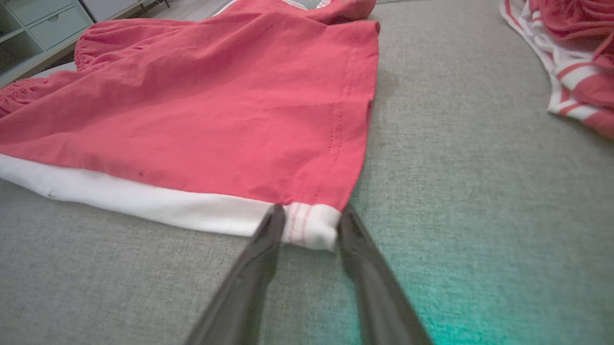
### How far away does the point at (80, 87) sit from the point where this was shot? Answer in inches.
Maybe 6.4 inches.

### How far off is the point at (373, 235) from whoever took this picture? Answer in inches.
Somewhere near 3.7 inches.

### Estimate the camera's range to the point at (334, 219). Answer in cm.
Roughly 9.9 centimetres.

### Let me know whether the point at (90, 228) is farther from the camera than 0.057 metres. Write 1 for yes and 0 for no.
1

